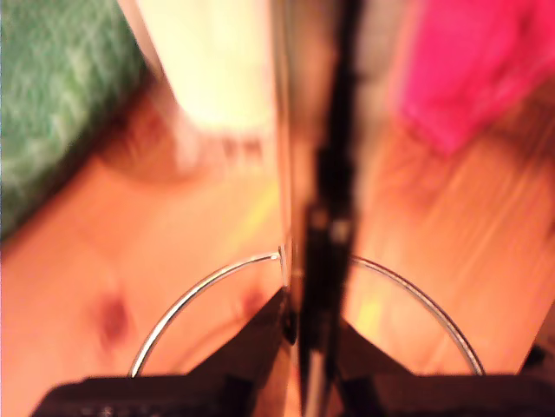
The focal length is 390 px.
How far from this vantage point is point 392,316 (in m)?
0.231

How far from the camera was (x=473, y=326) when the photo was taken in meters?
0.226

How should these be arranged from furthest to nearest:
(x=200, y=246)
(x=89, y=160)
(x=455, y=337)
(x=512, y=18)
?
(x=512, y=18), (x=89, y=160), (x=200, y=246), (x=455, y=337)

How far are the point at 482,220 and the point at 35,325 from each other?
284mm

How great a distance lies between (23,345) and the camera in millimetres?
233

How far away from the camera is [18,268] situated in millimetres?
253

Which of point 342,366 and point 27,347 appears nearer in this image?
point 342,366

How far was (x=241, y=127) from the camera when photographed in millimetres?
275

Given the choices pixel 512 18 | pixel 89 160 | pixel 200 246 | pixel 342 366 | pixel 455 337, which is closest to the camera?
pixel 342 366

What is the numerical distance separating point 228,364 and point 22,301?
22.1cm

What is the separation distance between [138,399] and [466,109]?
29.5cm

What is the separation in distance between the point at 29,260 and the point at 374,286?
0.721 ft

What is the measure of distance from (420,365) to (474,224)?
9.5 cm

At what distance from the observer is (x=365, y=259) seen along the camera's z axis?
245mm

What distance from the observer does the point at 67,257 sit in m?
0.254

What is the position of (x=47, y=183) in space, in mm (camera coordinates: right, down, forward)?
(-151, -19, 252)

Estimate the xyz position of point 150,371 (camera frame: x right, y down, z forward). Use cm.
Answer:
(-7.6, 9.0, 22.5)

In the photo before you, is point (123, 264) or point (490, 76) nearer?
point (123, 264)

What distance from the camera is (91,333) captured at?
23.4cm

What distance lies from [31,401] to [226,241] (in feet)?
0.461

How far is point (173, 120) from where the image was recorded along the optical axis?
295 mm

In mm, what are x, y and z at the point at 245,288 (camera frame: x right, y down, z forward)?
(-23, 46, 241)

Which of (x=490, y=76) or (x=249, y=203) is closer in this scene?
(x=249, y=203)
